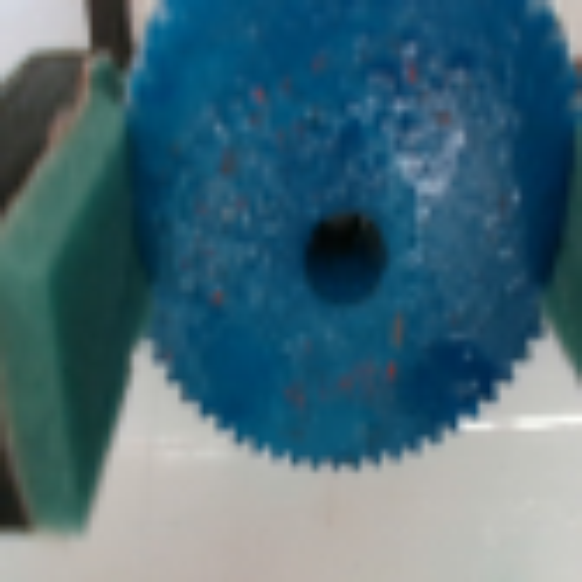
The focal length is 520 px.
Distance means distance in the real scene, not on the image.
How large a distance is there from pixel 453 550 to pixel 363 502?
0.09 meters

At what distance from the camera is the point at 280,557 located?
15.87 inches

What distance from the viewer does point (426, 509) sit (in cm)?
39.7

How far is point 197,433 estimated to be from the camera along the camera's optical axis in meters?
0.42

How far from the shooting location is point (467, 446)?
40.8cm

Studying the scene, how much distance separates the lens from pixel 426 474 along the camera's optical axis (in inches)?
15.72

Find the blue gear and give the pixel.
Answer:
(329,245)

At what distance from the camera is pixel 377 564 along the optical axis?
403 mm

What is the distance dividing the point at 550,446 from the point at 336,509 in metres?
0.19

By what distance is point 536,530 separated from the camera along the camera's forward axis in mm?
403

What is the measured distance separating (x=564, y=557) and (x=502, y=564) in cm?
5.8

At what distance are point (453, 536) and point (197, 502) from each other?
0.21m

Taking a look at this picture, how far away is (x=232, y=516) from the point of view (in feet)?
1.33

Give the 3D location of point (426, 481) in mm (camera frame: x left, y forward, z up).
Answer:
(-106, 398, -153)

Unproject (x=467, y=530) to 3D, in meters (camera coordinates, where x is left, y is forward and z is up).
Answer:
(-0.144, 0.400, -0.199)
